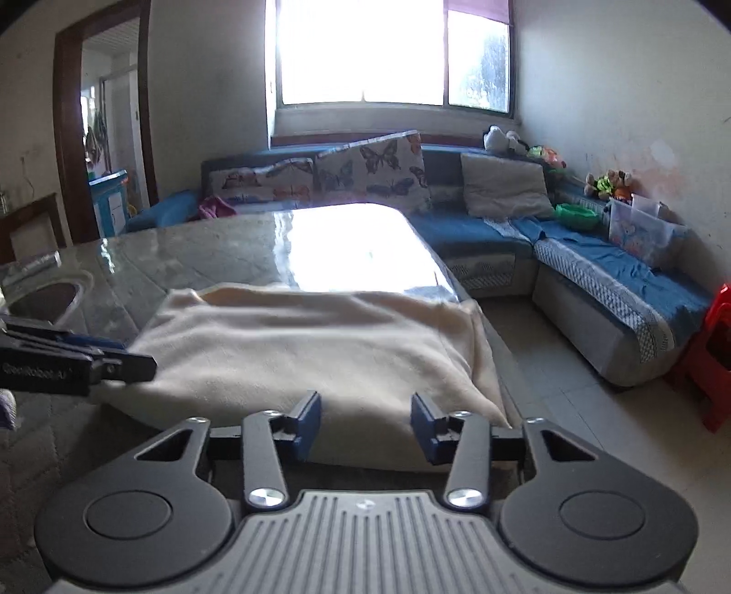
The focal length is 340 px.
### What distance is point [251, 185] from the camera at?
165.8 centimetres.

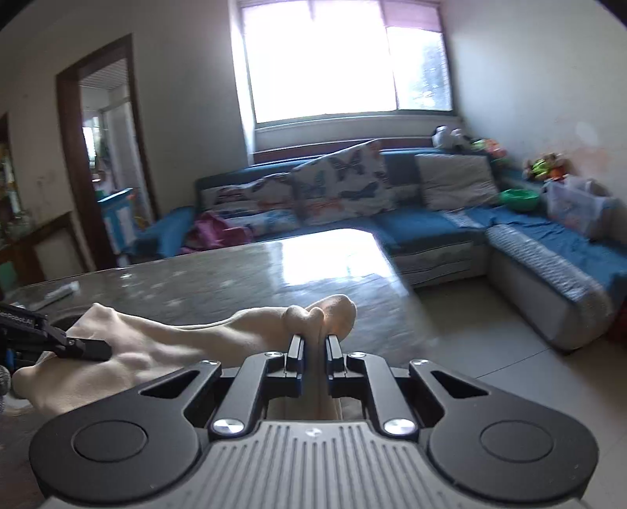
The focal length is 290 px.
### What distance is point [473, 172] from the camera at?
175.7 centimetres.

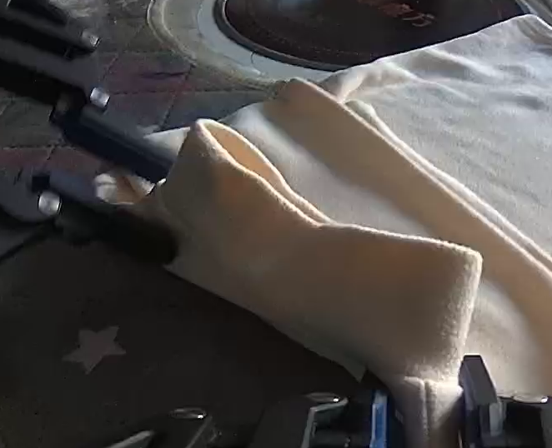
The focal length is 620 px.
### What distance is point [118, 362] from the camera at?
21.0 centimetres.

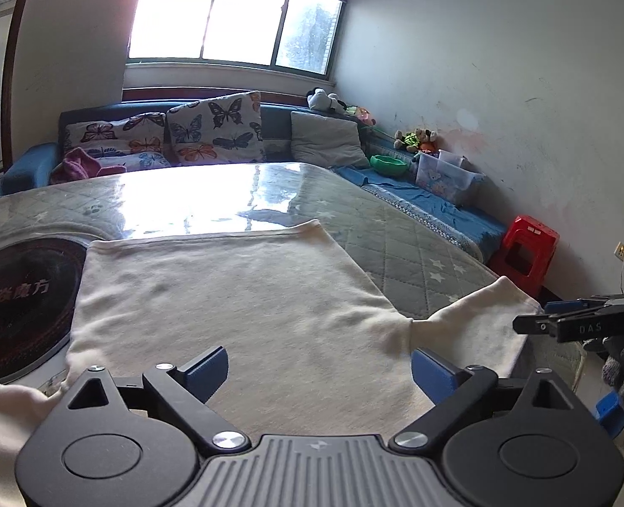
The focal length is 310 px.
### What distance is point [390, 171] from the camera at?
207.6 centimetres.

